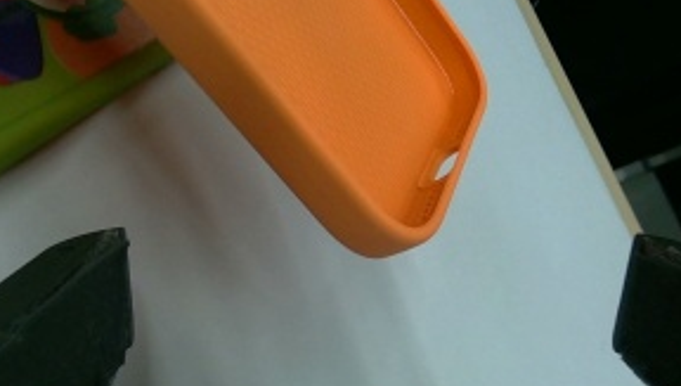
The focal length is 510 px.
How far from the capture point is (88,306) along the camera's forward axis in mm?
69

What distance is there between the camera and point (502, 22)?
0.350m

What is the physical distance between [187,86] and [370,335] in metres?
0.099

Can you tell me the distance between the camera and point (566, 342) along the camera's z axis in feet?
0.818

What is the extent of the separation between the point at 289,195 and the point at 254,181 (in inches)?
0.54

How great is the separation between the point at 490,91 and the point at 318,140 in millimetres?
240

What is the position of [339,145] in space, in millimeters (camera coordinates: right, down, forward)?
(0, -9, 103)

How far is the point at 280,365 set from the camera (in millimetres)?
143

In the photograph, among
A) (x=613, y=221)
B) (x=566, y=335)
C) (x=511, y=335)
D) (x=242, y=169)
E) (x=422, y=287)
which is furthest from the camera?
(x=613, y=221)

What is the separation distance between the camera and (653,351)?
0.080 m

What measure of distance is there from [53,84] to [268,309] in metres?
0.081

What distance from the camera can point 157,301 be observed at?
12.7cm

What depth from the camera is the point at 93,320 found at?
0.070 metres

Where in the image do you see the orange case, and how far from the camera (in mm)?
[318, 76], 106 mm

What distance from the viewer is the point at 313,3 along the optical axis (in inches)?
4.47

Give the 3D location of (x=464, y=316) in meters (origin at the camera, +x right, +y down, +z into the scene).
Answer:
(0.050, 0.049, 0.207)

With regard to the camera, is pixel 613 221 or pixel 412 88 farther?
pixel 613 221

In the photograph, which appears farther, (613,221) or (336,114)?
(613,221)
